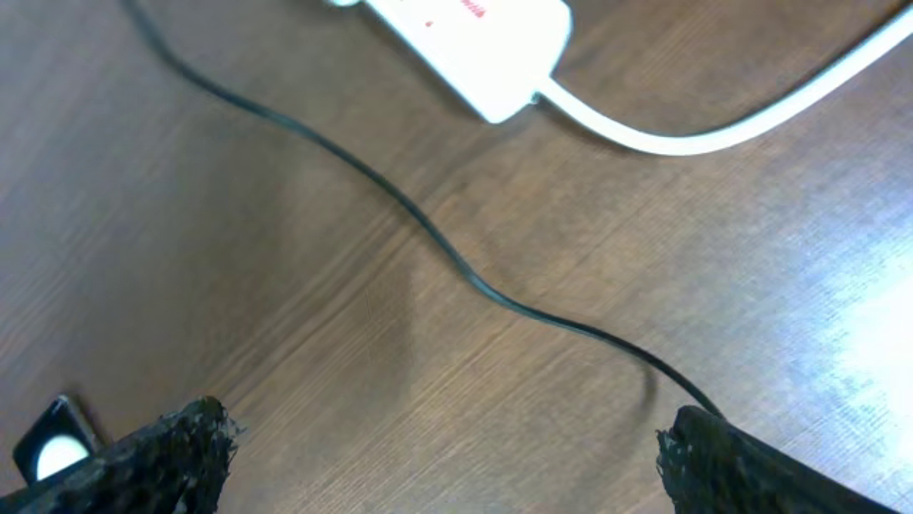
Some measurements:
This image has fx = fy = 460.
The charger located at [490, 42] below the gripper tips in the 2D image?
no
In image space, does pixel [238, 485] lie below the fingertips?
yes
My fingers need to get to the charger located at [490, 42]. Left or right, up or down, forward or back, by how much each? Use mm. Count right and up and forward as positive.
18, 72, 191
